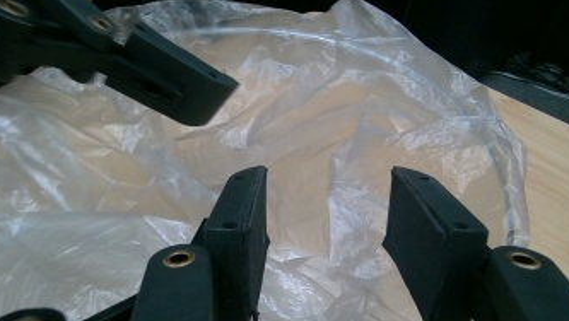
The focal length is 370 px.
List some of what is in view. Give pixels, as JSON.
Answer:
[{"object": "rumpled film", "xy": [303, 122]}]

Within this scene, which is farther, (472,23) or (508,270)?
(472,23)

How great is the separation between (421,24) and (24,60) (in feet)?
5.05

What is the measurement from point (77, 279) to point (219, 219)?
211mm

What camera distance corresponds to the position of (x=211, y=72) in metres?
0.13

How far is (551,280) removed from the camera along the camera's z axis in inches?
2.31

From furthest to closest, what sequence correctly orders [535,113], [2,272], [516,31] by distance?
[516,31], [535,113], [2,272]

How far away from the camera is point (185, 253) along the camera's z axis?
0.07 meters

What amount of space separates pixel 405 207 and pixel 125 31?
0.10 metres

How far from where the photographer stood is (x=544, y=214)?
0.980ft

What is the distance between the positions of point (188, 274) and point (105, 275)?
0.21 meters

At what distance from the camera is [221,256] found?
7.4cm

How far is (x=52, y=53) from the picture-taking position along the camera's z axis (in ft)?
0.35

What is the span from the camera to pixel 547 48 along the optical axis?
6.032ft

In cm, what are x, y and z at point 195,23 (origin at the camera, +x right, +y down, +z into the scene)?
(-4.4, -6.9, 18.8)

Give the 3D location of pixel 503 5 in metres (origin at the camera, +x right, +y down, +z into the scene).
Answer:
(0.841, -0.594, 1.409)

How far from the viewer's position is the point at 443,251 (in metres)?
0.07

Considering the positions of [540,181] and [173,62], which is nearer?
[173,62]
